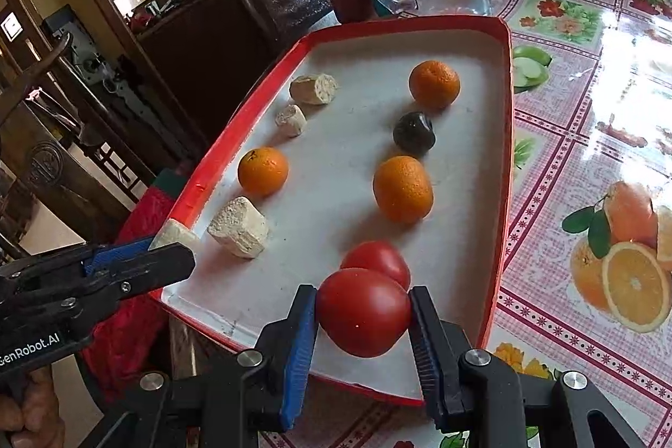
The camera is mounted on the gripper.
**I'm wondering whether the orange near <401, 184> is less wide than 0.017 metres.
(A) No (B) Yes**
A

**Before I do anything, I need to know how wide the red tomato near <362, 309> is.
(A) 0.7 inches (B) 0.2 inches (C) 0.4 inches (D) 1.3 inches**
D

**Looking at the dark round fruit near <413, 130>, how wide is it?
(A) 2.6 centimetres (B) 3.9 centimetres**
A

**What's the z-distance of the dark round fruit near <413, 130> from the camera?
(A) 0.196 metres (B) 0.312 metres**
A

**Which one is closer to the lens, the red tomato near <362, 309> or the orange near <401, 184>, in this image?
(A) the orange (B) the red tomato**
B

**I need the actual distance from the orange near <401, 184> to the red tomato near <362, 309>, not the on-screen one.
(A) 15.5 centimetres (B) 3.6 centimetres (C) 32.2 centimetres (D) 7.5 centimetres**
D

